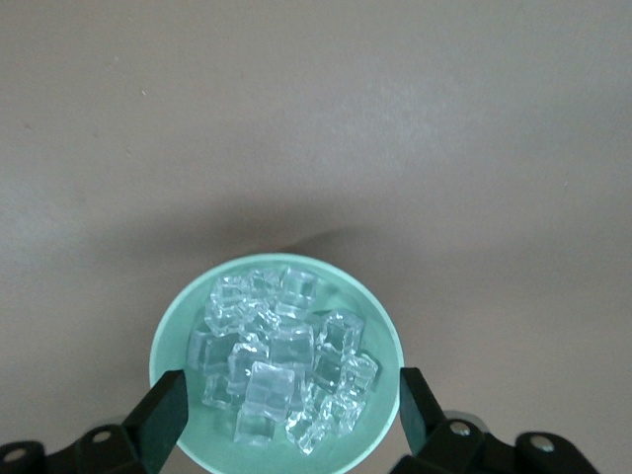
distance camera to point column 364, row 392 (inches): 9
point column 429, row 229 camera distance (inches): 10
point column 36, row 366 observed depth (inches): 10
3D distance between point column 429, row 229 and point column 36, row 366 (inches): 11
